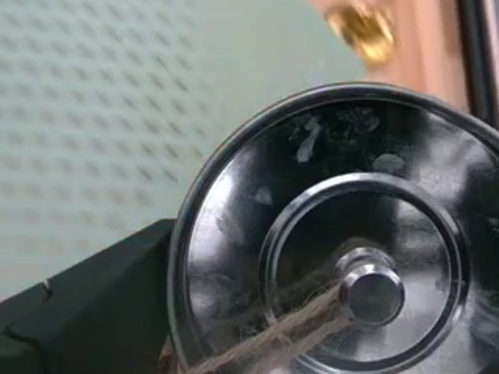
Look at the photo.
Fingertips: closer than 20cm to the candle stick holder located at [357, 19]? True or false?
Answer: false
